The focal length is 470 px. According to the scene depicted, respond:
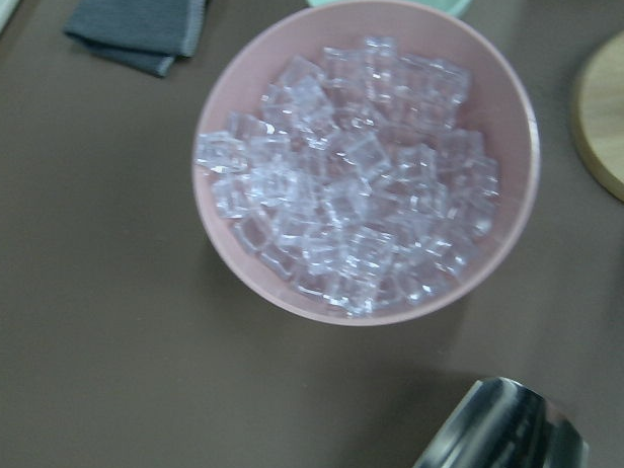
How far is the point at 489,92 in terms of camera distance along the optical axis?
291 mm

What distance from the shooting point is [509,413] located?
0.928 ft

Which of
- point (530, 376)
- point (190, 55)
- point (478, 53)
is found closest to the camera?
point (478, 53)

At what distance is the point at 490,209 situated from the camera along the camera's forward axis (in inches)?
11.23

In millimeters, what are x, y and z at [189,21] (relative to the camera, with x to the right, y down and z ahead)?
(-111, -193, 426)

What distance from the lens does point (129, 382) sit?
0.38 m

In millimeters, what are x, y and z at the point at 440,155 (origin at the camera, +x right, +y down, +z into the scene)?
(88, -54, 319)

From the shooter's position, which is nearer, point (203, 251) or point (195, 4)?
point (203, 251)

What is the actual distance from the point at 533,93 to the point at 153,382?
1.223 feet

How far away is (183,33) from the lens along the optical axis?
423mm

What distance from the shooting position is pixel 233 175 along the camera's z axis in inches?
12.52

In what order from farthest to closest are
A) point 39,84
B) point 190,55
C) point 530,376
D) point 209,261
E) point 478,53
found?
point 39,84 > point 190,55 > point 209,261 > point 530,376 > point 478,53

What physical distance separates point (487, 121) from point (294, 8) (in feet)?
0.70

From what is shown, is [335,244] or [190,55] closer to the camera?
[335,244]

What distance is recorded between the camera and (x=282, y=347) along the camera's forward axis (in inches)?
14.08

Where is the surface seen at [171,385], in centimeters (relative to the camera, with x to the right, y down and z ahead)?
(-11.0, 11.9, 36.9)

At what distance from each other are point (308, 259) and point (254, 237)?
0.04 meters

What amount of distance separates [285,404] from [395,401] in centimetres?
8.1

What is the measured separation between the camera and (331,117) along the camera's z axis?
13.27 inches

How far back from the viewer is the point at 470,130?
0.31m

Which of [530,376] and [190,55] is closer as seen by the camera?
[530,376]

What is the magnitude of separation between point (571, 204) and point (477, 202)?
3.76 inches

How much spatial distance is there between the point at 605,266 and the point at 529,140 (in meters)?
0.12
